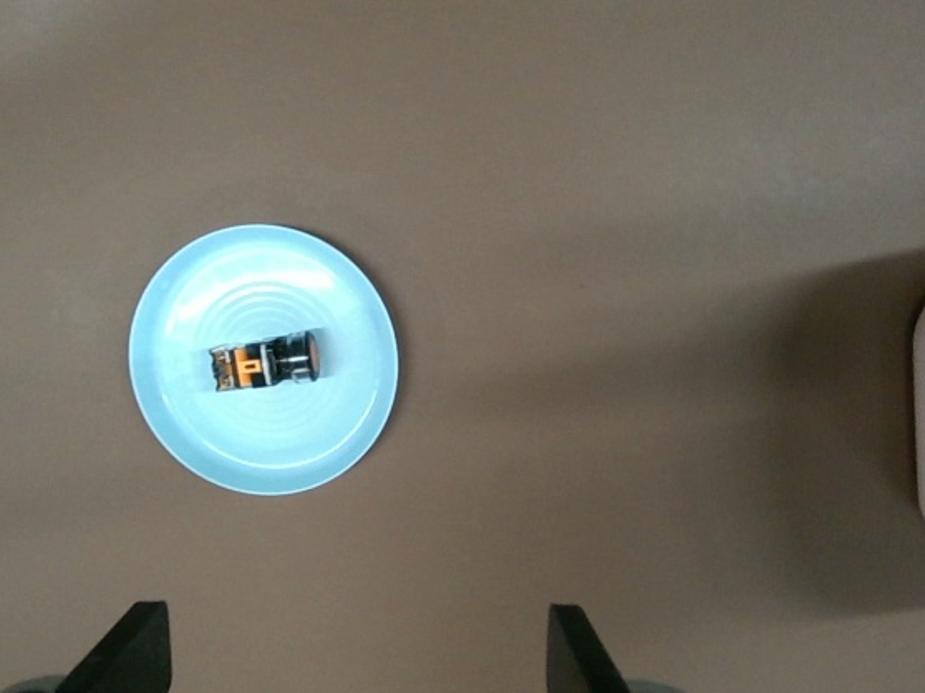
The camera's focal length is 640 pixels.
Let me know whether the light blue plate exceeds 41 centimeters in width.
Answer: No.
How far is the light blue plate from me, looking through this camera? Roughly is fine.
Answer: Approximately 44 centimeters.
